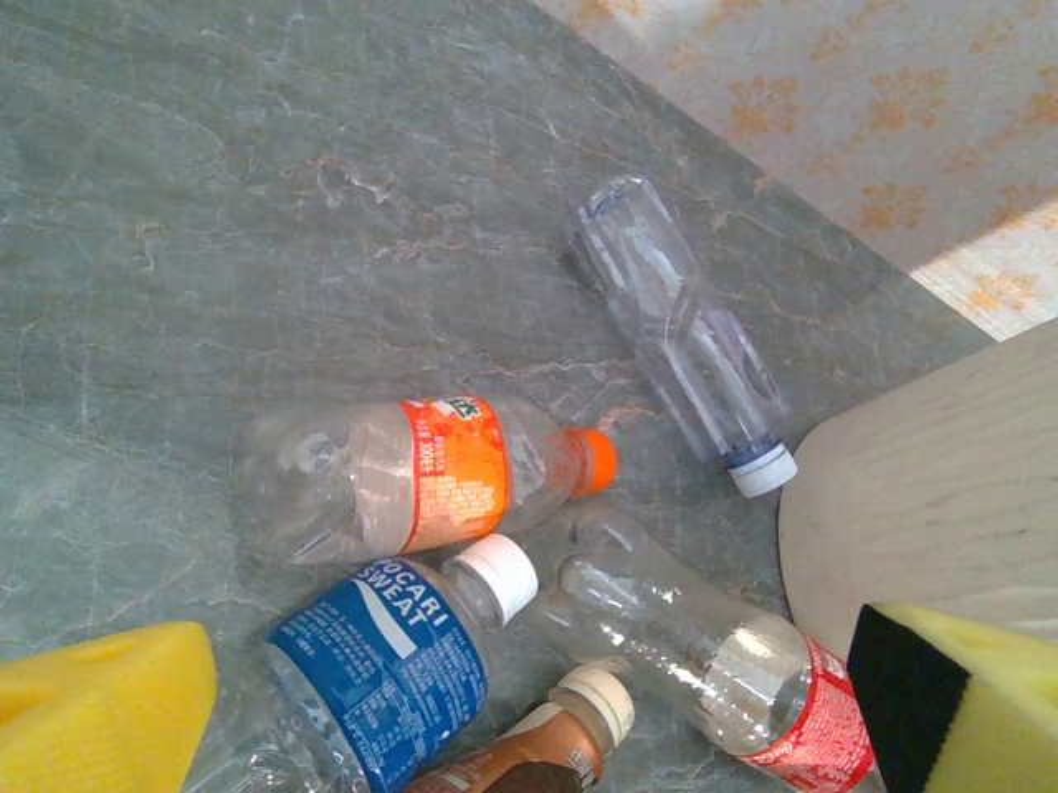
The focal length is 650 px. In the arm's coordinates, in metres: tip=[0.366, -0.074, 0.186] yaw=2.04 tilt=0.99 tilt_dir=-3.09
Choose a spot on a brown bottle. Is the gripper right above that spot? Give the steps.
Brown bottle: pixel (554, 747)
Where the gripper would land: (324, 662)
Offset right in the picture ≈ 0.091 m
Offset up in the picture ≈ -0.027 m
Picture right, in the arm's axes = (cos(yaw), sin(yaw)) = (cos(2.04), sin(2.04)) = (-0.452, 0.892)
Picture up, in the arm's axes = (-sin(yaw), cos(yaw)) = (-0.892, -0.452)
Move = offset right × picture right + offset up × picture up = 0.091 × (-0.452, 0.892) + (-0.027) × (-0.892, -0.452) = (-0.017, 0.093) m
Target = tip + move = (0.366, -0.074) + (-0.017, 0.093) = (0.349, 0.019) m
Distance to move = √((-0.017)² + 0.093²) = 0.095 m
Lined up (within 0.02 m)? 0.095 ≥ 0.02, so no
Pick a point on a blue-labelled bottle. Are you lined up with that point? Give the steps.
Blue-labelled bottle: pixel (381, 661)
Where the gripper would land: (324, 662)
Offset right in the picture ≈ 0.015 m
Offset up in the picture ≈ 0.000 m
Picture right, in the arm's axes = (cos(yaw), sin(yaw)) = (cos(2.04), sin(2.04)) = (-0.452, 0.892)
Picture up, in the arm's axes = (-sin(yaw), cos(yaw)) = (-0.892, -0.452)
Move = offset right × picture right + offset up × picture up = 0.015 × (-0.452, 0.892) + 0.000 × (-0.892, -0.452) = (-0.007, 0.013) m
Target = tip + move = (0.366, -0.074) + (-0.007, 0.013) = (0.359, -0.061) m
Distance to move = √((-0.007)² + 0.013²) = 0.015 m
Lined up (within 0.02 m)? 0.015 < 0.02, so yes
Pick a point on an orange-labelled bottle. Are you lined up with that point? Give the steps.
Orange-labelled bottle: pixel (422, 479)
Where the gripper would land: (324, 662)
Offset right in the picture ≈ 0.028 m
Offset up in the picture ≈ 0.059 m
Picture right, in the arm's axes = (cos(yaw), sin(yaw)) = (cos(2.04), sin(2.04)) = (-0.452, 0.892)
Picture up, in the arm's axes = (-sin(yaw), cos(yaw)) = (-0.892, -0.452)
Move = offset right × picture right + offset up × picture up = 0.028 × (-0.452, 0.892) + 0.059 × (-0.892, -0.452) = (-0.065, -0.002) m
Target = tip + move = (0.366, -0.074) + (-0.065, -0.002) = (0.301, -0.076) m
Distance to move = √((-0.065)² + (-0.002)²) = 0.065 m
Lined up (within 0.02 m)? 0.065 ≥ 0.02, so no
